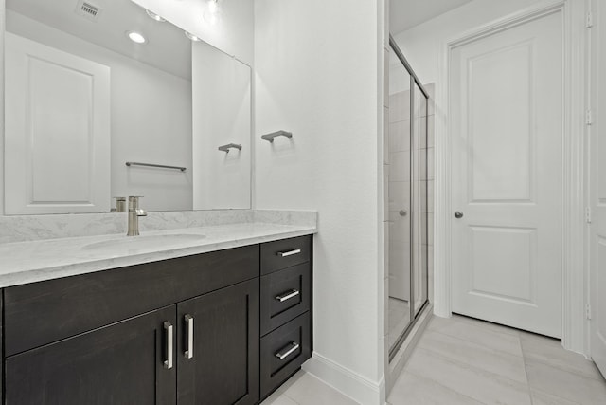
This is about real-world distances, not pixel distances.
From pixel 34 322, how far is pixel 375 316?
4.03ft

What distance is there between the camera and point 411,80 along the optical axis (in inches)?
77.3

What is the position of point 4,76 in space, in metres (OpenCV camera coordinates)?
(-1.17, -0.49, 1.01)

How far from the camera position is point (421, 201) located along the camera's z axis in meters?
2.23

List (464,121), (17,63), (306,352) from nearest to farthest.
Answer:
(17,63), (306,352), (464,121)

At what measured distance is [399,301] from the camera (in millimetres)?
1656

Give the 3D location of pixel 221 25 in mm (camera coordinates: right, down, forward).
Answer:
(-541, -1169, 1703)

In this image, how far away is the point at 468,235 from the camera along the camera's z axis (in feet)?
7.39

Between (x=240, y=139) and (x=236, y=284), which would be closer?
(x=236, y=284)

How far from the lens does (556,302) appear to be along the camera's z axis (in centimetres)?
189

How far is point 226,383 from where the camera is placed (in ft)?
3.44

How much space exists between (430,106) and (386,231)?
5.36ft

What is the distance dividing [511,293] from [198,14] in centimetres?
303

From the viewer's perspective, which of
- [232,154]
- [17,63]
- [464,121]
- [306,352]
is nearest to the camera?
[17,63]

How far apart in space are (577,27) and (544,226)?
1.38 m

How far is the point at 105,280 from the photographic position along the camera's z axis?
2.42ft

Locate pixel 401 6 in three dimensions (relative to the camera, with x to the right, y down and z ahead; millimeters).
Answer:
(850, -1700, 2238)

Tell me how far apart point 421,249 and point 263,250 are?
1569 mm

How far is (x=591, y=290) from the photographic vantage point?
5.28 feet

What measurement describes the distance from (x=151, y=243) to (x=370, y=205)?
1.01 metres

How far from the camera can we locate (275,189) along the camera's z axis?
1741mm

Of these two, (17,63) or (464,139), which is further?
(464,139)
